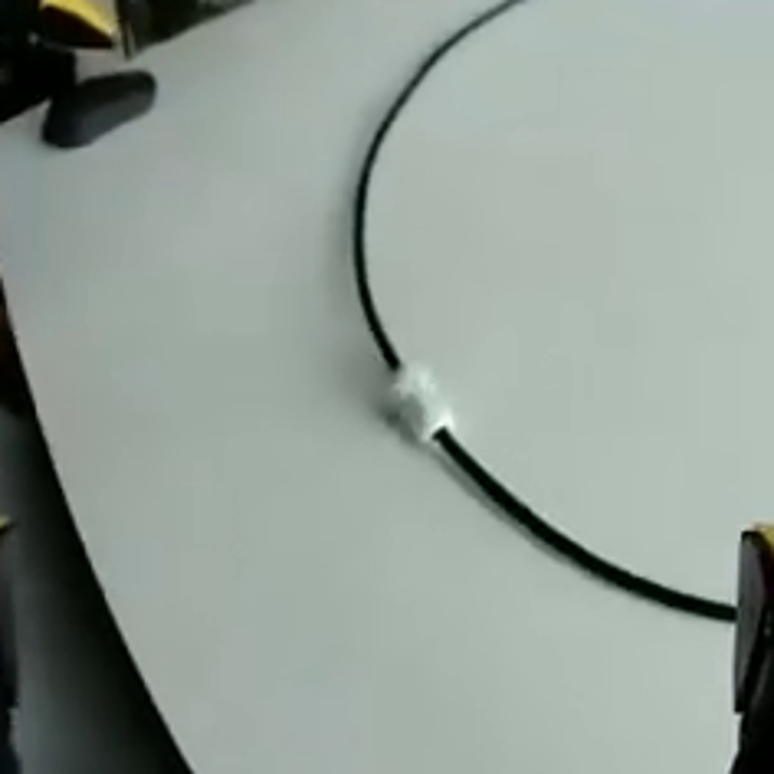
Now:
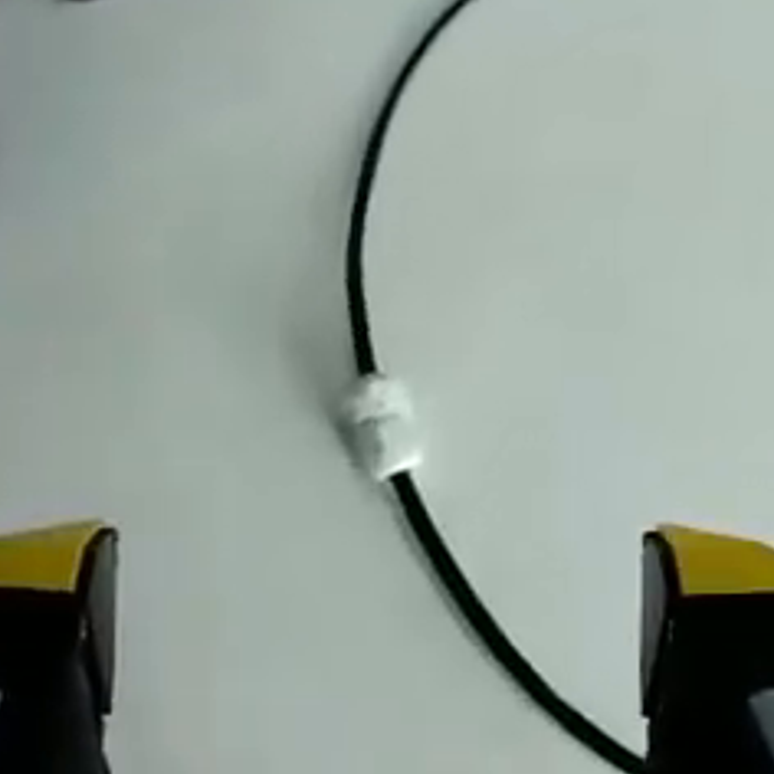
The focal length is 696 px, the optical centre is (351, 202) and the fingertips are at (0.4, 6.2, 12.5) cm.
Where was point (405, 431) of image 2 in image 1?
[432, 400]
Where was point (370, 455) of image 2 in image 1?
[414, 422]
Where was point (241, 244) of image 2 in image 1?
[271, 304]
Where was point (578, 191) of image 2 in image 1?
[526, 217]
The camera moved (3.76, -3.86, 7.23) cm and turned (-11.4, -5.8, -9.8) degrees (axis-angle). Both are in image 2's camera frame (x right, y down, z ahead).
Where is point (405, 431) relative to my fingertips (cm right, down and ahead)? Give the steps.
Same point in image 1: (432, 400)
Lens distortion: small
Without the rotation = (432, 400) rotated by (11.4, 5.8, 9.8) degrees = (477, 275)
Disparity in y = 275 - 431 = -156 px
Pixels from centre = 275 - 202 = 73 px
Depth = (focal length * move down - pixels from centre * move ahead) / disparity = (696 * (-3.86) - 73 * 7.23) / (-156) = (-2686.56 - 527.79) / (-156) = -3214.35 / (-156) = 20.6 cm
Right of the camera ~ 1.6 cm
Down from the camera ~ 7.1 cm
Offset = (right, down, depth) - fingertips = (1.6, 7.1, 20.6) - (0.4, 6.2, 12.5) = (1.2, 0.9, 8.1) cm
Between the fingers? no
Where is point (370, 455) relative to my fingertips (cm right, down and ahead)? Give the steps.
Same point in image 1: (414, 422)
Lens distortion: small
Without the rotation = (414, 422) rotated by (11.4, 5.8, 9.8) degrees = (456, 292)
Disparity in y = 292 - 455 = -163 px
Pixels from centre = 292 - 202 = 90 px
Depth = (focal length * move down - pixels from centre * move ahead) / disparity = (696 * (-3.86) - 90 * 7.23) / (-163) = (-2686.56 - 650.7) / (-163) = -3337.26 / (-163) = 20.5 cm
Right of the camera ~ 0.6 cm
Down from the camera ~ 7.8 cm
Offset = (right, down, depth) - fingertips = (0.6, 7.8, 20.5) - (0.4, 6.2, 12.5) = (0.2, 1.6, 8.0) cm
Between the fingers? no
